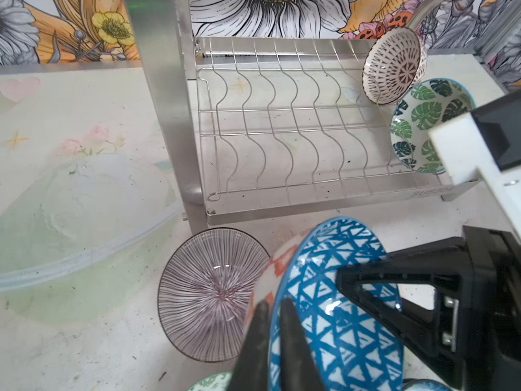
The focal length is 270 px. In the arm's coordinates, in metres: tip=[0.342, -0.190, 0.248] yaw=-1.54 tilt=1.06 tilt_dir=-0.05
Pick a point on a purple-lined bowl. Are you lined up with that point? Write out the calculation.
Purple-lined bowl: at (209, 294)
Where the gripper would land, going straight down: (273, 319)
Gap right in the image ≈ -0.038 m
Gap up in the image ≈ 0.045 m
Image right, in the arm's axes = (cos(yaw), sin(yaw)) = (cos(-1.54), sin(-1.54)) = (0.031, -1.000)
Image up, in the arm's axes = (-sin(yaw), cos(yaw)) = (1.000, 0.031)
Move = gap right × image right + gap up × image up = -0.038 × (0.031, -1.000) + 0.045 × (1.000, 0.031) = (0.044, 0.039) m
New position = tip + move = (0.342, -0.190) + (0.044, 0.039) = (0.386, -0.151) m
Length of the move = √(0.044² + 0.039²) = 0.059 m
Lined up (within 0.02 m)? 0.059 ≥ 0.02, so no
